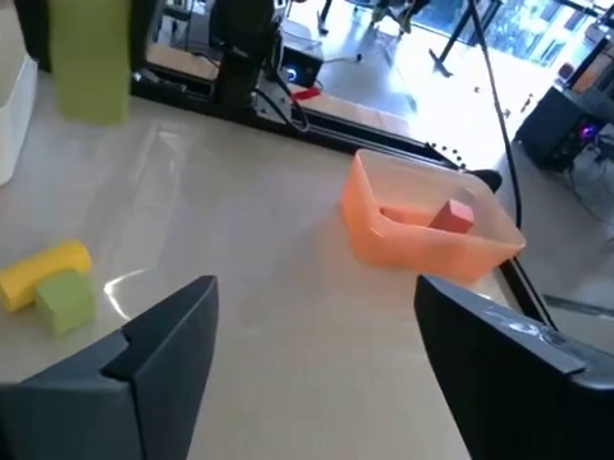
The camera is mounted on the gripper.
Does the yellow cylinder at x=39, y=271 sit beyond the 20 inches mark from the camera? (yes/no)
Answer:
No.
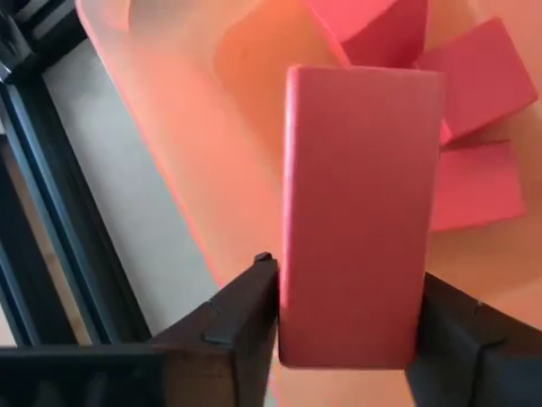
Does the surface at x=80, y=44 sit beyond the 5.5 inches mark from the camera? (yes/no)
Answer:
Yes.
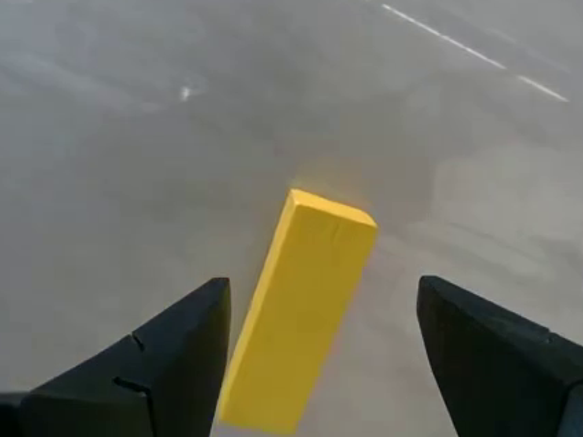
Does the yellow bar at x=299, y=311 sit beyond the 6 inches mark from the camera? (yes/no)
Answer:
No.
